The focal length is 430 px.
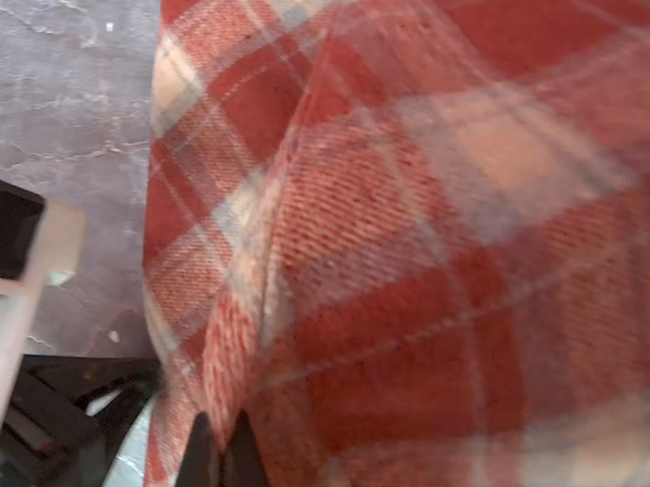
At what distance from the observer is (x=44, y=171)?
0.817 ft

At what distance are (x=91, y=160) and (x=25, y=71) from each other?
85 millimetres

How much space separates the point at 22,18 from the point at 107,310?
0.202 metres

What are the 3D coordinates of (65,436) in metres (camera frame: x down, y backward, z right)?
(0.064, -0.141, -0.090)

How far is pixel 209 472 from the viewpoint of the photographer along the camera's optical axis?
0.256 feet

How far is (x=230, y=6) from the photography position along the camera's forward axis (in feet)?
0.660

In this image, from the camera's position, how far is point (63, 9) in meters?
0.244

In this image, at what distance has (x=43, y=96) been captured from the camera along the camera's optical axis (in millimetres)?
248

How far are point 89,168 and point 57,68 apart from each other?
0.071 metres

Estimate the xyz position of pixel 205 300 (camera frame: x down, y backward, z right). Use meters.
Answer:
(0.028, -0.220, -0.063)

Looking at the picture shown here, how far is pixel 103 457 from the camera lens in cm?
15.0

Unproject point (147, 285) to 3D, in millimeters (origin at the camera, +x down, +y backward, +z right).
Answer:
(22, -225, -98)

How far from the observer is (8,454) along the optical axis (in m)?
0.130

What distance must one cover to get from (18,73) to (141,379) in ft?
0.700

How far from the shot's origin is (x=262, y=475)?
0.077m

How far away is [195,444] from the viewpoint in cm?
8.5
